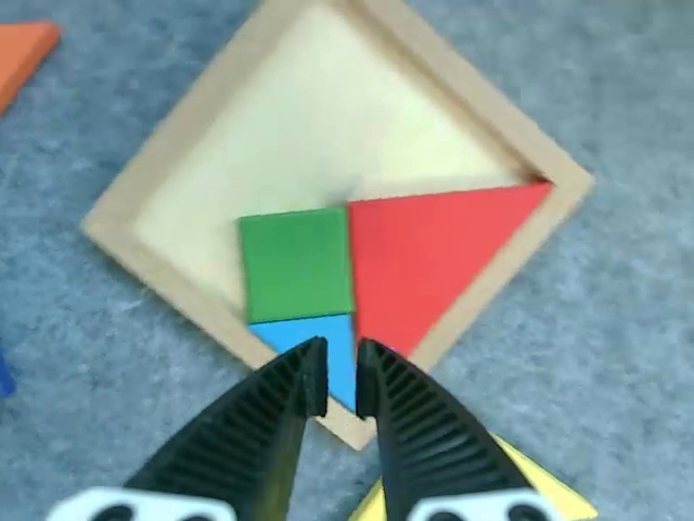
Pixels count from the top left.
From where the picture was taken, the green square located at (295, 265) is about 16 cm away.
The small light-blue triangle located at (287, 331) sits 16 cm from the camera.
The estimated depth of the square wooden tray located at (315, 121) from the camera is 16 cm.
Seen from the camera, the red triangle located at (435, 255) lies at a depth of 16 cm.
